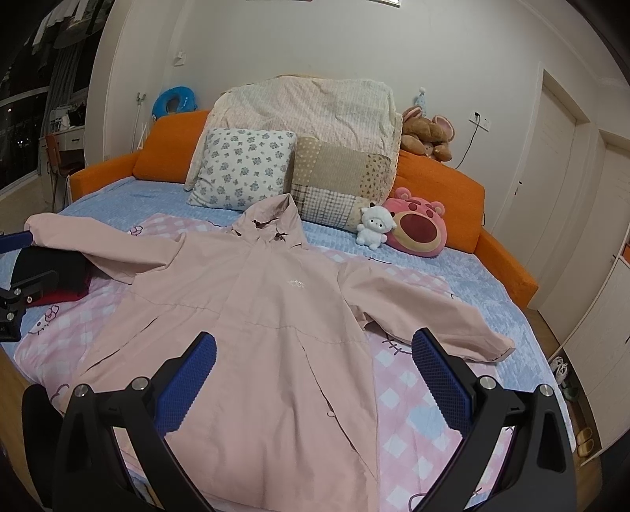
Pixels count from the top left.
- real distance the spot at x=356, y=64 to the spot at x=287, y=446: 60.9 inches
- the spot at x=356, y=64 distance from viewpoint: 39.3 inches
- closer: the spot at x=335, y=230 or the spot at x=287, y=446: the spot at x=287, y=446
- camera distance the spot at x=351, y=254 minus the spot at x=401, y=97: -9.4 inches
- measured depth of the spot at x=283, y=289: 21.0 inches
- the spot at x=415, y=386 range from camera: 15.3 inches
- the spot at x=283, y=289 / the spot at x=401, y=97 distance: 47.8 inches
